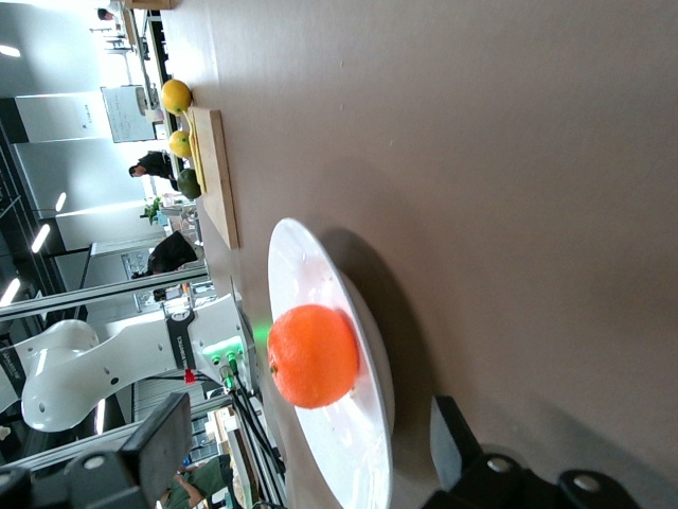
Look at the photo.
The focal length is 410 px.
- the plate at pixel <346, 434> up/down from approach axis (gripper frame): Down 0.100m.
- required lateral move for the plate at pixel <346, 434>: Right.
- the plate at pixel <346, 434> forward separation from the gripper tips along the gripper's pointing direction: 0.151m.
- forward reach from the gripper tips to the orange at pixel <311, 339>: 0.117m.
